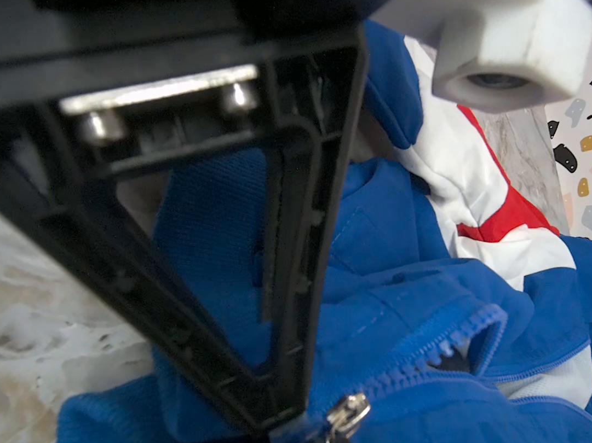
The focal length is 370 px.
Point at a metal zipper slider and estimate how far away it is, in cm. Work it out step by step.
Pixel: (351, 409)
Opposite edges: (332, 431), (366, 397)
Span in pixels = sqrt((366 - 332)^2 + (431 - 397)^2) = 48 px
Actual span ≈ 1.3 cm
Distance = focal length * actual span / span in pixels = 370 * 1.3 / 48 = 10.0 cm
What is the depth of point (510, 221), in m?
0.235
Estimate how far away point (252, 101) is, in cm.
5.9
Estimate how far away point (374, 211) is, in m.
0.176
